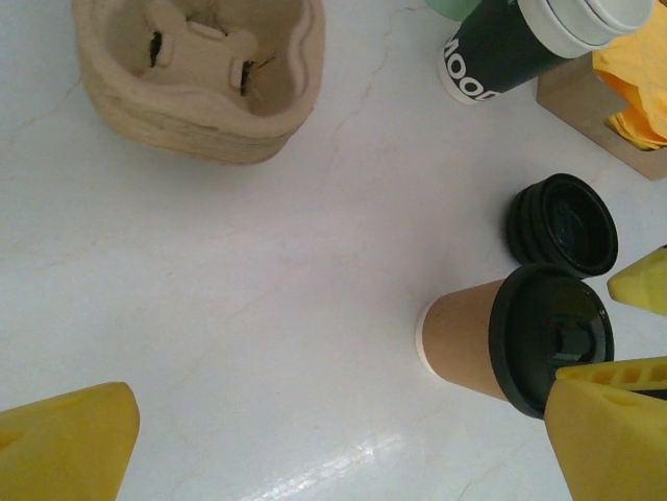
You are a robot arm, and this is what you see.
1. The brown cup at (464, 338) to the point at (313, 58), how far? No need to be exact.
~177 millimetres.
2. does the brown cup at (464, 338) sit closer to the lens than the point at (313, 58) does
No.
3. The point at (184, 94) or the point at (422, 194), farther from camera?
The point at (422, 194).
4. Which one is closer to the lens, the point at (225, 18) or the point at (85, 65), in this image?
The point at (85, 65).
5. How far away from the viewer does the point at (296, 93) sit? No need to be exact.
~194 millimetres.
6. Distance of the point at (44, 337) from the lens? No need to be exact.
~205 millimetres.
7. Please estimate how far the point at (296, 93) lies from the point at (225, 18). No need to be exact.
~70 millimetres.
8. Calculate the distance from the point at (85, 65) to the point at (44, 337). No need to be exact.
~134 millimetres.
